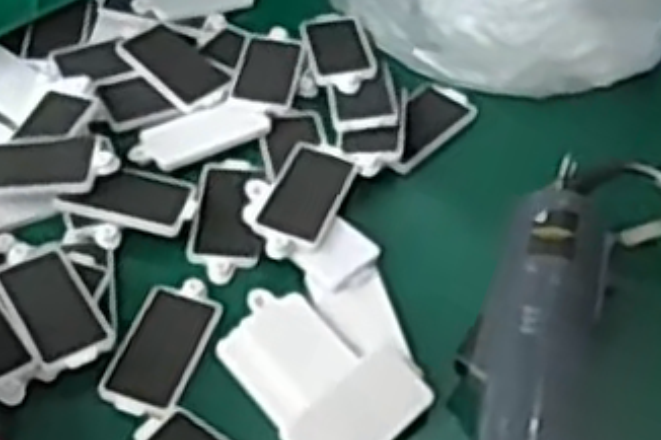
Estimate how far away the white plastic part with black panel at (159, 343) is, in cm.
54.7
